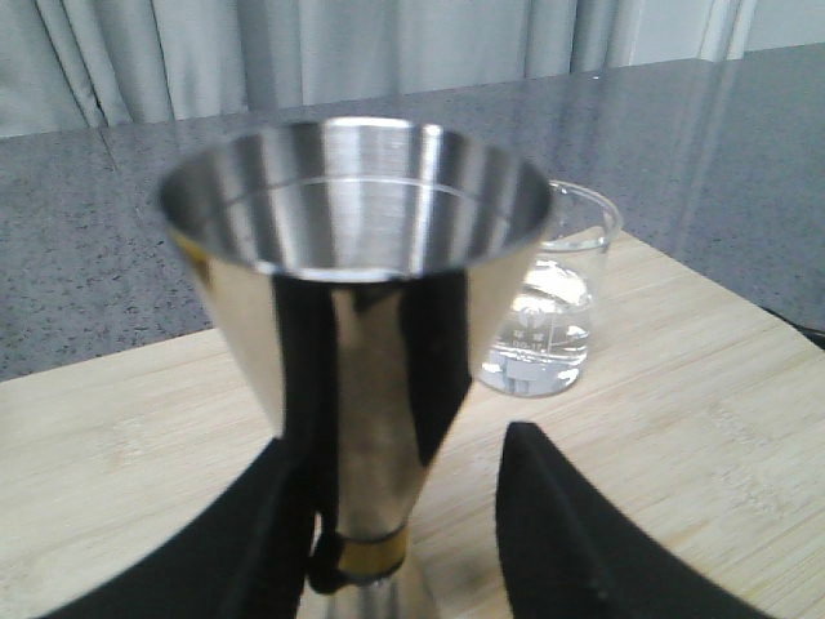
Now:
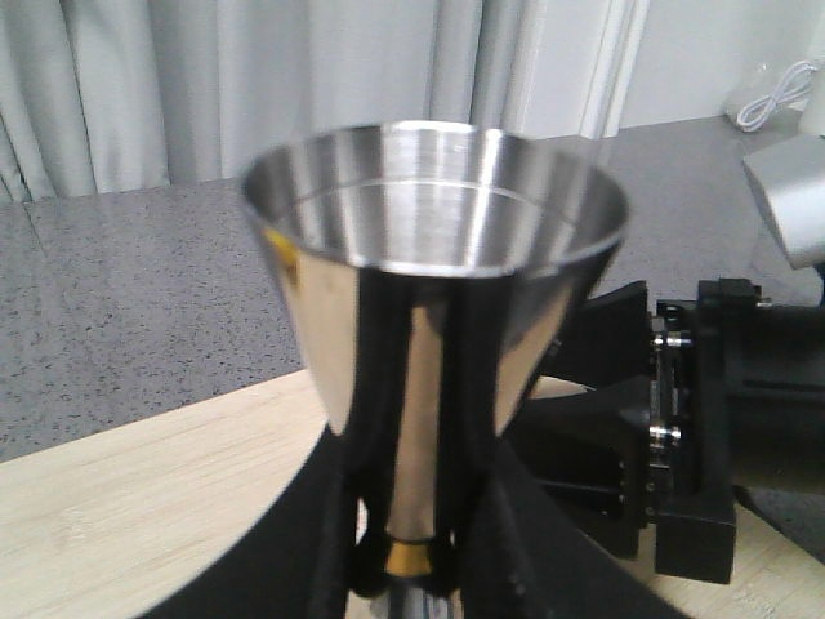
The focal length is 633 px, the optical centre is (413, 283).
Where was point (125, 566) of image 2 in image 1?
[190, 489]
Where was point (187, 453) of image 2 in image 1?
hidden
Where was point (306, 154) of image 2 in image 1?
moved
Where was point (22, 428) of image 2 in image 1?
[84, 340]
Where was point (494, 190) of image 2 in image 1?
moved
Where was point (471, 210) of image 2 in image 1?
moved
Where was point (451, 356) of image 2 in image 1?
moved
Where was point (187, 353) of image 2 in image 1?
hidden
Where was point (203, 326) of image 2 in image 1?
hidden
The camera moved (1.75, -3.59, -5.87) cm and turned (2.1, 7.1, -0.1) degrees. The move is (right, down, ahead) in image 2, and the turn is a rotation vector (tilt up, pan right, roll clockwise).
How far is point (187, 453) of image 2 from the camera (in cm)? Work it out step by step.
Match in image 1: hidden, so can't triangulate
Depth by eye ~ 27.7 cm
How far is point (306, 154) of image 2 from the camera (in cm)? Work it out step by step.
Match in image 1: it moved, so can't triangulate
Depth by eye ~ 9.6 cm
